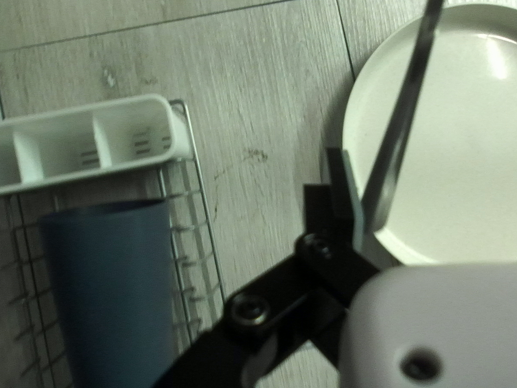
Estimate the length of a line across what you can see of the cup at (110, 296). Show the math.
Physical size ~ 7.8 cm
Edges: (54, 300), (171, 292)
Size in pixels = sqrt((171 - 54)**2 + (300 - 292)**2) = 117 px
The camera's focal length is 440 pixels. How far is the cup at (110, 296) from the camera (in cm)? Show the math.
Distance = focal length * physical size / size in pixels = 440 * 7.8 / 117 = 29.3 cm
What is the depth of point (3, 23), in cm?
37.9
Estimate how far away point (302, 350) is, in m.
0.39
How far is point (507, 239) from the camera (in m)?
0.40
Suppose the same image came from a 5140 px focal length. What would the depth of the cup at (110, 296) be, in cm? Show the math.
Distance = focal length * physical size / size in pixels = 5140 * 7.8 / 117 = 342.7 cm
